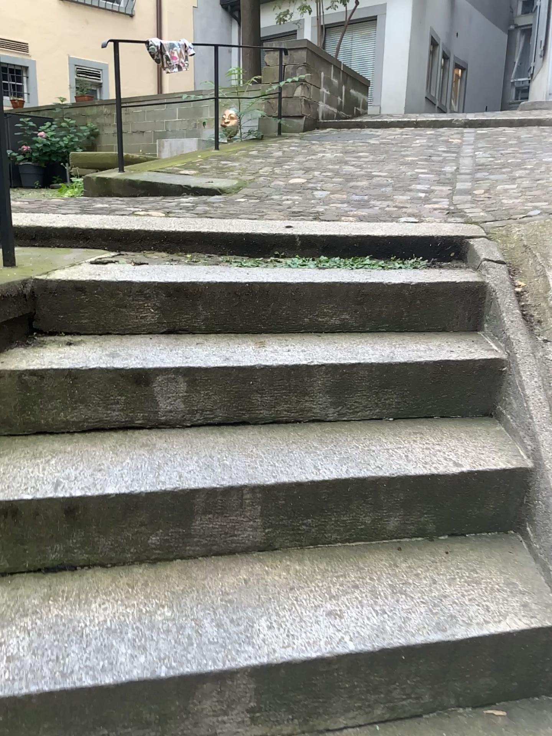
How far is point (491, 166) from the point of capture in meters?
4.06

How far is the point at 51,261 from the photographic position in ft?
7.05

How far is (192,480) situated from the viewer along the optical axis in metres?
1.37

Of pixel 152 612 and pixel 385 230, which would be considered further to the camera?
pixel 385 230

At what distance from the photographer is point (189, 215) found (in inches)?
108

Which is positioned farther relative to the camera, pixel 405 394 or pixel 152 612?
pixel 405 394

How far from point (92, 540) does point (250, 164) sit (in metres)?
3.52

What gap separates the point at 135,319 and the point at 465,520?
110cm

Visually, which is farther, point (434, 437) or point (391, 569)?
point (434, 437)

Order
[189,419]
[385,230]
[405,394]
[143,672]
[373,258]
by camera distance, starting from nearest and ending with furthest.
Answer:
[143,672] → [189,419] → [405,394] → [373,258] → [385,230]

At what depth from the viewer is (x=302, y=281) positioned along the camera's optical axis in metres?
1.95

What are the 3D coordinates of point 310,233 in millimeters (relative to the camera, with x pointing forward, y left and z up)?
(2586, -150, 536)

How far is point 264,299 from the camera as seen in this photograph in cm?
194

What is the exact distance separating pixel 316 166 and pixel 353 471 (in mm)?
3166

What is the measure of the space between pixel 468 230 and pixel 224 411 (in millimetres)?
1569

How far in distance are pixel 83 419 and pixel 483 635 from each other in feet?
3.44

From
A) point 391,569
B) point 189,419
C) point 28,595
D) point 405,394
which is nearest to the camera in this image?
point 28,595

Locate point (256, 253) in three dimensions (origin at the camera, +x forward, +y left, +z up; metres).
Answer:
(2.42, 0.07, 0.42)

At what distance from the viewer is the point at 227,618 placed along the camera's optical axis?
1.18m

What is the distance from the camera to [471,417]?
1767mm

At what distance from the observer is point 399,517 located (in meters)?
1.47

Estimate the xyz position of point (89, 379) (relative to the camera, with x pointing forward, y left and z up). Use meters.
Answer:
(1.58, 0.48, -0.05)

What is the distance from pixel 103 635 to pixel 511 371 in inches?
49.2
